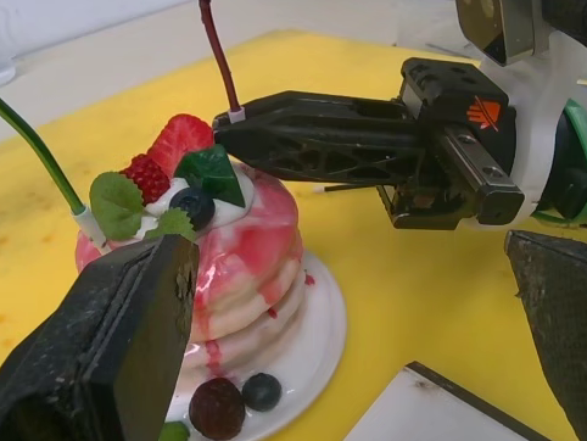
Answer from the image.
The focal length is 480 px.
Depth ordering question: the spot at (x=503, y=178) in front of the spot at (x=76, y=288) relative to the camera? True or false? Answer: false
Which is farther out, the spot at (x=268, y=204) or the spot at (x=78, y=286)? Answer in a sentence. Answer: My answer is the spot at (x=268, y=204).
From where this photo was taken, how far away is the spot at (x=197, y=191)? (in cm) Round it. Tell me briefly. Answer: 17cm.
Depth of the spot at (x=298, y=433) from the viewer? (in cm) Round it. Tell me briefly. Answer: Somewhere near 19cm.
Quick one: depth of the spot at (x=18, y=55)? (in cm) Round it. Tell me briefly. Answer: 64cm or so.
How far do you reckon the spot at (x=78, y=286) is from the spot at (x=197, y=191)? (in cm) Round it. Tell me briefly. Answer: Estimated: 9cm.
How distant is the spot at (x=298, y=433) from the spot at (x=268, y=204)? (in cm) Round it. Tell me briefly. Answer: 9cm or so.
